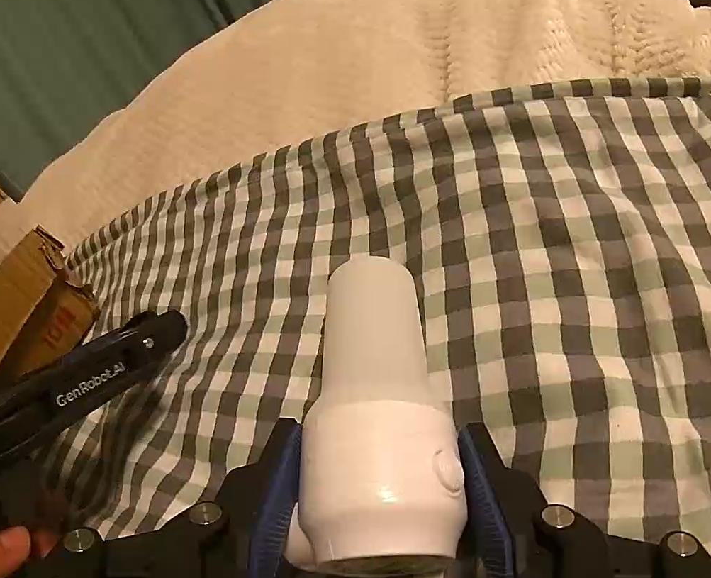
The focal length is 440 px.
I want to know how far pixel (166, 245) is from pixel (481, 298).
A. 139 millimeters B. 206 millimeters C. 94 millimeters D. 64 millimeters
B
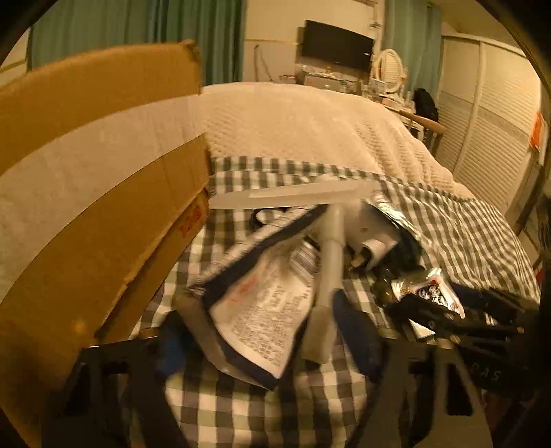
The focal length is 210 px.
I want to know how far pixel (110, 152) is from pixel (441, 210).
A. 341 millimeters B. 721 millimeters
A
